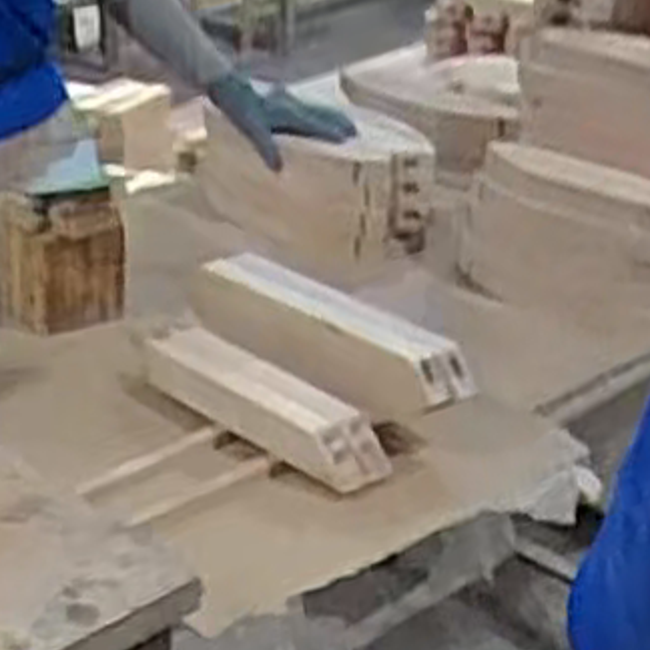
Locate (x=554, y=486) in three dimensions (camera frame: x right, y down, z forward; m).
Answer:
(0.204, 0.144, 1.323)

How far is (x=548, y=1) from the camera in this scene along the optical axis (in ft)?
6.060

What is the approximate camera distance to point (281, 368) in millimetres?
1394

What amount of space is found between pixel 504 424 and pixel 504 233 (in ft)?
1.112

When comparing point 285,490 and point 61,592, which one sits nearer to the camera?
point 61,592

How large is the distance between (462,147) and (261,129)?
334 mm

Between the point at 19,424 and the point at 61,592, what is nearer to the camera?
the point at 61,592

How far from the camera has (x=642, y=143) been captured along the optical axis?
1603 millimetres

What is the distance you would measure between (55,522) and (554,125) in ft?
3.515

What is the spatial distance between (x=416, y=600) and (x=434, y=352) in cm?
83.7

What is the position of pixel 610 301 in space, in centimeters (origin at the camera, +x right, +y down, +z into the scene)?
(31.6, -2.5, 165.9)

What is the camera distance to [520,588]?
2.330 m

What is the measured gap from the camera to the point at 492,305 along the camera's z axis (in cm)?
168.4

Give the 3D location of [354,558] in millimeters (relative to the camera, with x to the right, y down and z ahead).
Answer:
(24, 192, 1211)

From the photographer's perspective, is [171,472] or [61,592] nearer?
[61,592]

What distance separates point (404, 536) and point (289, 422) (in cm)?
14.9

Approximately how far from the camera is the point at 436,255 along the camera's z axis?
5.809 feet

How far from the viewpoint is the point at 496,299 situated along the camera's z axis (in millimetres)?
1693

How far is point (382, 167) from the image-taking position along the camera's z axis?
180.5 cm

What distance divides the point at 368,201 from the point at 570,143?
0.986 feet

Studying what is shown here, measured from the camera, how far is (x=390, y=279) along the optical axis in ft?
5.889
